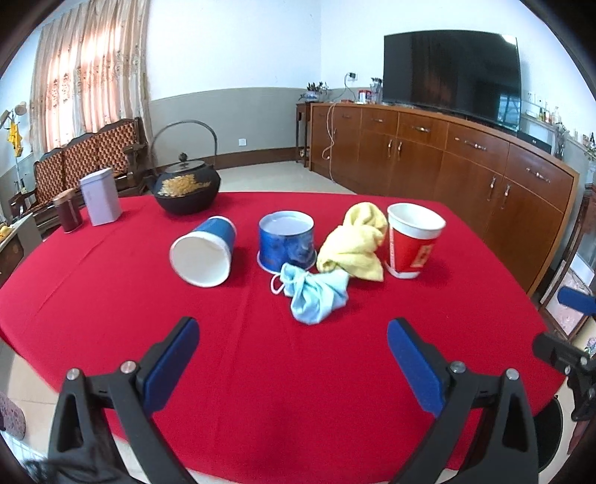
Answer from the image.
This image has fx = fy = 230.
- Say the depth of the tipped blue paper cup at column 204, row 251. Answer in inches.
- Around 9.5in
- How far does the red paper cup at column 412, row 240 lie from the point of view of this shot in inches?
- Around 9.2in
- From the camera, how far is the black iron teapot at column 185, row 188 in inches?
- Around 14.9in
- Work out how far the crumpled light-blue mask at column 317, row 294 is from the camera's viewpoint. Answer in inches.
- Around 8.7in
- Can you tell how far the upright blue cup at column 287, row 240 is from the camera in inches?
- Around 10.4in
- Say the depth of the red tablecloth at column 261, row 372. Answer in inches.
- Around 6.8in
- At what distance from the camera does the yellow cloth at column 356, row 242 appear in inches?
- Around 9.8in
